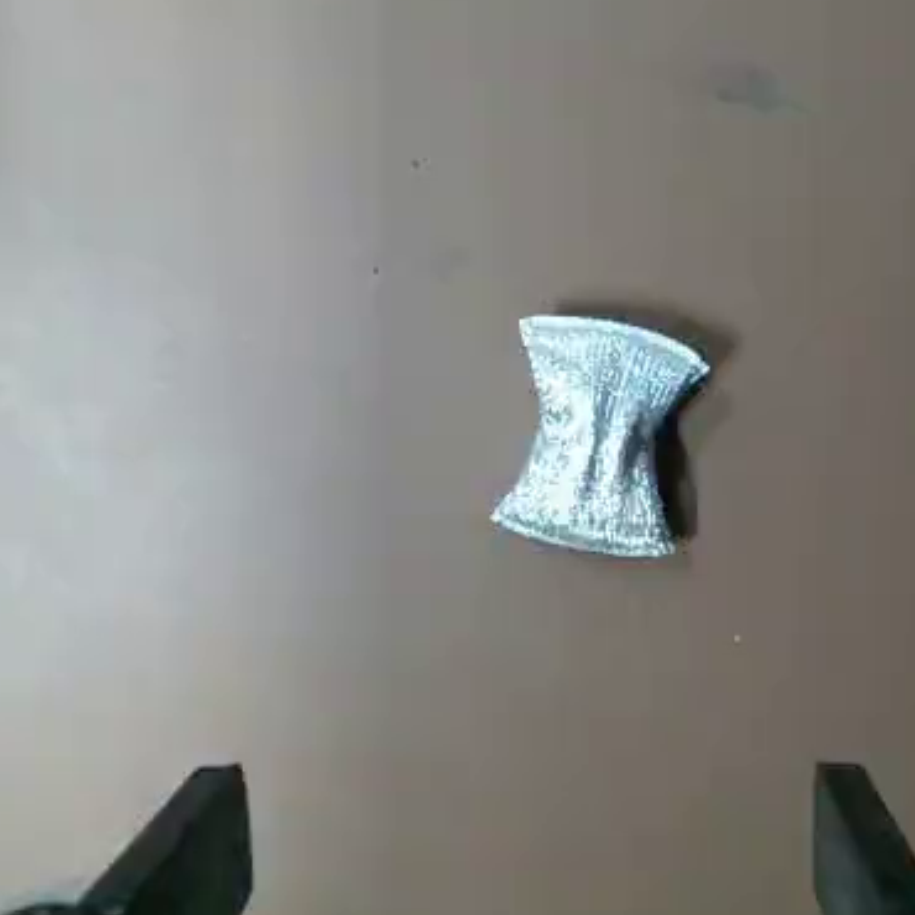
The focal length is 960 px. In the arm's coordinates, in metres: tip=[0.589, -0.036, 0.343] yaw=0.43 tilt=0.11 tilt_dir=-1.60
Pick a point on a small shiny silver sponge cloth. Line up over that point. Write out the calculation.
Small shiny silver sponge cloth: pixel (607, 379)
Going straight down, the gripper lands at: (607, 411)
Error right in the image ~ -0.001 m
Error up in the image ~ 0.016 m
Image right, in the arm's axes = (cos(yaw), sin(yaw)) = (cos(0.43), sin(0.43)) = (0.909, 0.417)
Image up, in the arm's axes = (-sin(yaw), cos(yaw)) = (-0.417, 0.909)
Move = error right * image right + error up * image up = -0.001 * (0.909, 0.417) + 0.016 * (-0.417, 0.909) = (-0.008, 0.014) m
Goal = tip + move = (0.589, -0.036) + (-0.008, 0.014) = (0.581, -0.022) m
Distance to move = sqrt((-0.008)**2 + 0.014**2) = 0.016 m
Lined up to begin with (within 0.02 m)? 0.016 < 0.02, so yes
